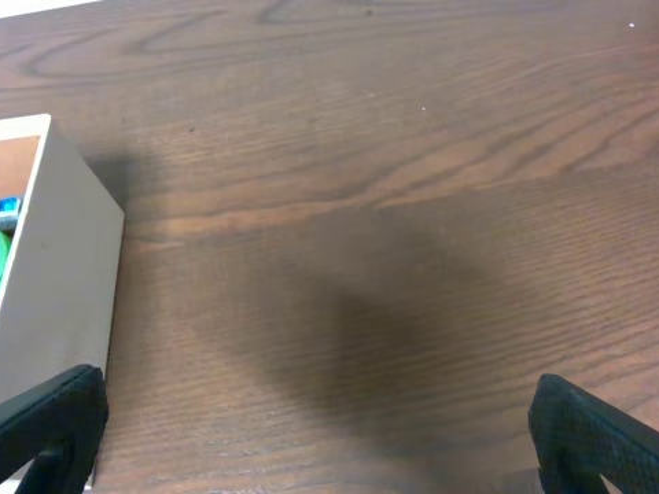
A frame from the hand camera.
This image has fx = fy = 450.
Query: Is it more than 20 cm from the camera to pixel (591,74)?
A: No B: Yes
Result: B
Query: What is the Euclidean distance between pixel (548,438) and pixel (452,39)?
A: 41 cm B: 27 cm
Result: A
Query: Which is the far one, pixel (452,39) or pixel (451,147)?
A: pixel (451,147) B: pixel (452,39)
Result: B
